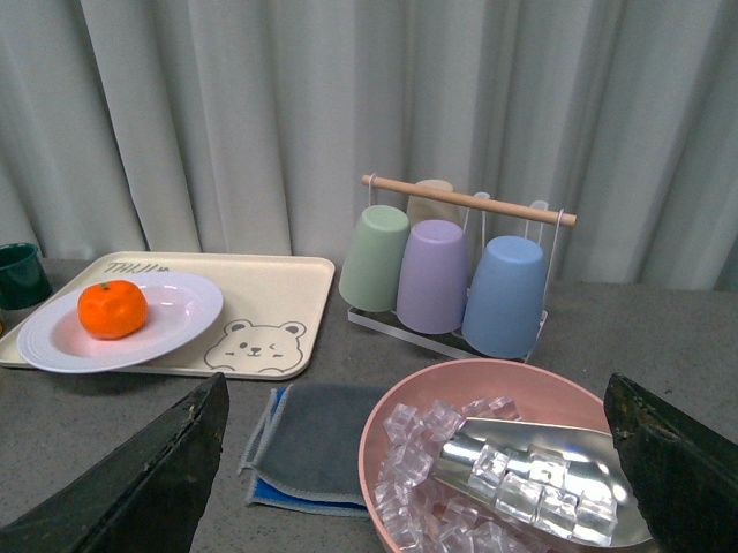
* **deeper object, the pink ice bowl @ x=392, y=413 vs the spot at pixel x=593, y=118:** The spot at pixel x=593, y=118
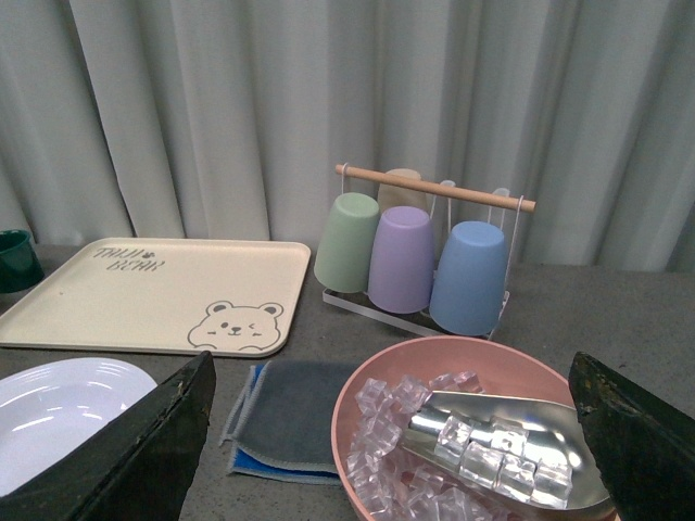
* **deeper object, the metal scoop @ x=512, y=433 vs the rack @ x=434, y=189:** The rack
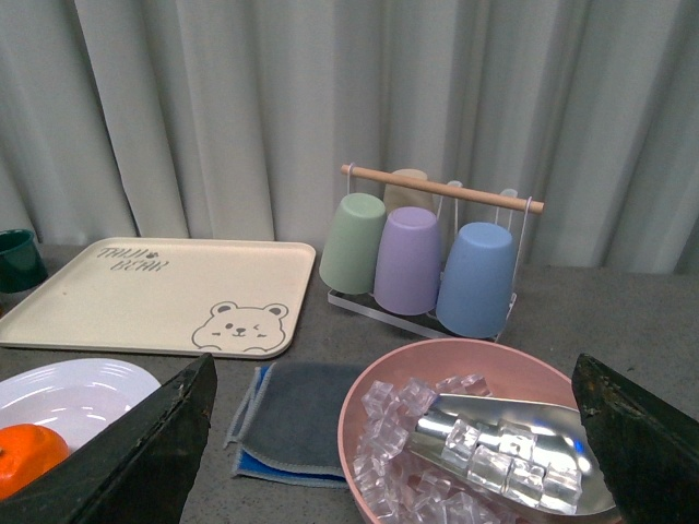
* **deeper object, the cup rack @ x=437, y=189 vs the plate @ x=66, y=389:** The cup rack
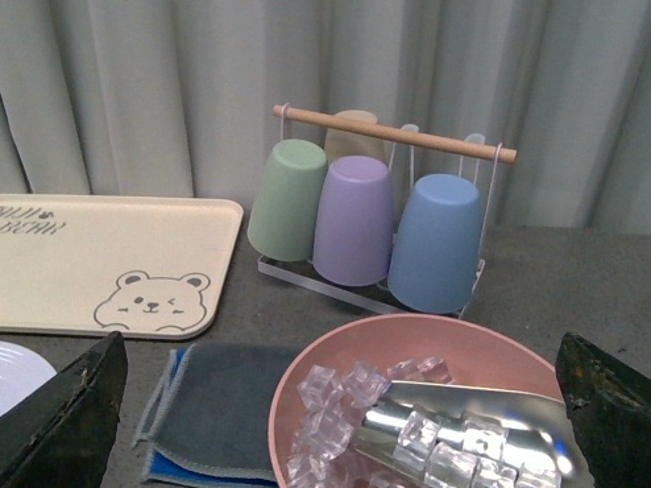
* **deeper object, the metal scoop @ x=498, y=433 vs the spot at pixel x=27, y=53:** The spot at pixel x=27, y=53
